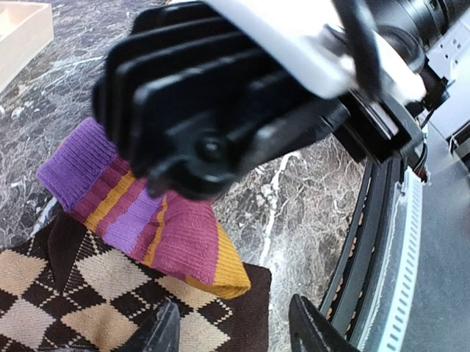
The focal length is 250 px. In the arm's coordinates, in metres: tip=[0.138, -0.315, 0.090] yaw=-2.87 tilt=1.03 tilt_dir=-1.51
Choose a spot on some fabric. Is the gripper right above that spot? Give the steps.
Fabric: at (173, 234)
Going straight down, the gripper lands at: (194, 314)
Offset right in the image ≈ -0.023 m
Offset up in the image ≈ 0.039 m
Image right, in the arm's axes = (cos(yaw), sin(yaw)) = (cos(-2.87), sin(-2.87)) = (-0.963, -0.268)
Image up, in the arm's axes = (-sin(yaw), cos(yaw)) = (0.268, -0.963)
Move = offset right · image right + offset up · image up = -0.023 · (-0.963, -0.268) + 0.039 · (0.268, -0.963) = (0.033, -0.031) m
Target = tip + move = (0.138, -0.315) + (0.033, -0.031) = (0.171, -0.346) m
Length of the move = √(0.033² + (-0.031)²) = 0.045 m
Lined up (within 0.02 m)? 0.045 ≥ 0.02, so no
